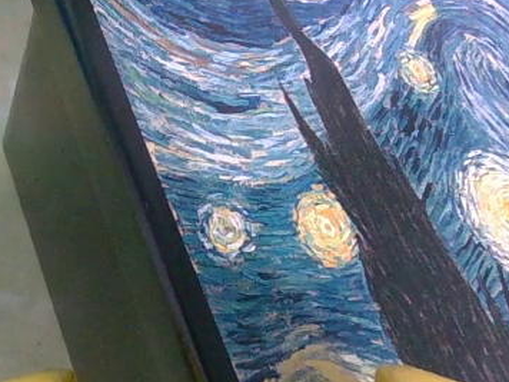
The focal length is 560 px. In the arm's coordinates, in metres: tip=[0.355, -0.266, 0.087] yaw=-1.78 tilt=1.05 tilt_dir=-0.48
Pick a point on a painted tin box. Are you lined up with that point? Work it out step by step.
Painted tin box: at (318, 150)
Spot straight below the gripper: (220, 362)
Offset right in the picture ≈ 0.014 m
Offset up in the picture ≈ 0.039 m
Picture right, in the arm's axes = (cos(yaw), sin(yaw)) = (cos(-1.78), sin(-1.78)) = (-0.208, -0.978)
Picture up, in the arm's axes = (-sin(yaw), cos(yaw)) = (0.978, -0.208)
Move = offset right × picture right + offset up × picture up = 0.014 × (-0.208, -0.978) + 0.039 × (0.978, -0.208) = (0.035, -0.022) m
Goal = tip + move = (0.355, -0.266) + (0.035, -0.022) = (0.390, -0.288) m
Length of the move = √(0.035² + (-0.022)²) = 0.041 m
Lined up (within 0.02 m)? 0.041 ≥ 0.02, so no
